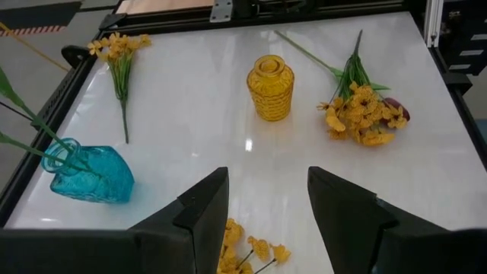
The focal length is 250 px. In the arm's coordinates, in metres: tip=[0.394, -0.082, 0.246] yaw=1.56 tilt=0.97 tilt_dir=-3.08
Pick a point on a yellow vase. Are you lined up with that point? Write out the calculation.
Yellow vase: at (271, 87)
Going straight down, the gripper lands at: (275, 266)
Offset right in the picture ≈ 0.012 m
Offset up in the picture ≈ 0.220 m
Picture right, in the arm's axes = (cos(yaw), sin(yaw)) = (cos(1.56), sin(1.56)) = (0.011, 1.000)
Picture up, in the arm's axes = (-sin(yaw), cos(yaw)) = (-1.000, 0.011)
Move = offset right * picture right + offset up * picture up = 0.012 * (0.011, 1.000) + 0.220 * (-1.000, 0.011) = (-0.220, 0.014) m
Target = tip + move = (0.394, -0.082) + (-0.220, 0.014) = (0.174, -0.068) m
Length of the move = sqrt((-0.220)^2 + 0.014^2) = 0.220 m
Lined up (within 0.02 m)? 0.220 >= 0.02, so no
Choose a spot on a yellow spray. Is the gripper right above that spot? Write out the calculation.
Yellow spray: at (260, 249)
Going straight down, the gripper lands at: (275, 266)
Offset right in the picture ≈ -0.016 m
Offset up in the picture ≈ 0.018 m
Picture right, in the arm's axes = (cos(yaw), sin(yaw)) = (cos(1.56), sin(1.56)) = (0.011, 1.000)
Picture up, in the arm's axes = (-sin(yaw), cos(yaw)) = (-1.000, 0.011)
Move = offset right * picture right + offset up * picture up = -0.016 * (0.011, 1.000) + 0.018 * (-1.000, 0.011) = (-0.018, -0.016) m
Target = tip + move = (0.394, -0.082) + (-0.018, -0.016) = (0.376, -0.098) m
Length of the move = sqrt((-0.018)^2 + (-0.016)^2) = 0.024 m
Lined up (within 0.02 m)? 0.024 >= 0.02, so no
